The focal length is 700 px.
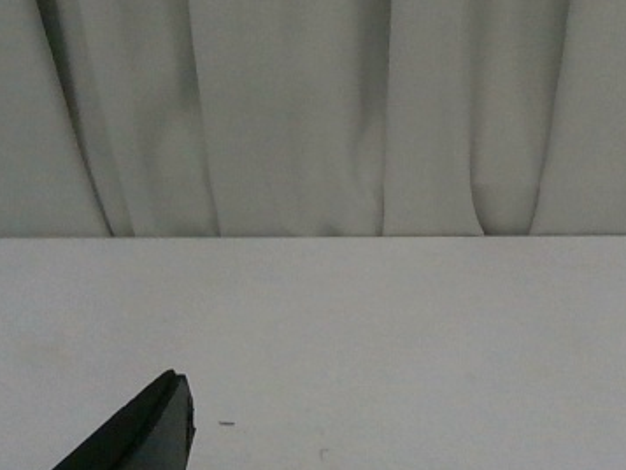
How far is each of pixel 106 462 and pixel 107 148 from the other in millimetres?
555

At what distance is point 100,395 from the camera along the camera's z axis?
0.488 m

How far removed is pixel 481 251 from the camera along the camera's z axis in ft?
1.965

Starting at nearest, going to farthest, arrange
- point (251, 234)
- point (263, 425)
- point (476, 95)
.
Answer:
point (263, 425)
point (476, 95)
point (251, 234)

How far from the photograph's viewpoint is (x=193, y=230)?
0.653 meters

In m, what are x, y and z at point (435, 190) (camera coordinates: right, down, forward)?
(0.104, -0.038, 0.584)

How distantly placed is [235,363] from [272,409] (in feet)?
0.182

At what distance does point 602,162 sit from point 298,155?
9.75 inches

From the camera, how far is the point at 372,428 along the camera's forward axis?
439 millimetres

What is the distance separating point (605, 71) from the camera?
48.9 centimetres

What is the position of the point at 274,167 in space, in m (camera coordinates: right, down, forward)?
(-0.031, -0.057, 0.590)

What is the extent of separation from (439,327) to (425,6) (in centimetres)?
23.2

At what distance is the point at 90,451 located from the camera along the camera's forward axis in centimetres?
8.4

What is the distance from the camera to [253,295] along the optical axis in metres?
0.571

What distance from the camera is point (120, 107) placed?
1.868 ft

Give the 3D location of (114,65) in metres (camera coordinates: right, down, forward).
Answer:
(-0.150, -0.129, 0.546)

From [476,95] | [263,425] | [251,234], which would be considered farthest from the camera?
[251,234]

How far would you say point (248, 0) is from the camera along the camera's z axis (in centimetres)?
49.3

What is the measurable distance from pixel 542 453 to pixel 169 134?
0.382m

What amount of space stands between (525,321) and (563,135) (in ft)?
0.490

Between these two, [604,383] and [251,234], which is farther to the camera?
[251,234]

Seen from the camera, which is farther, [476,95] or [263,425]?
[476,95]
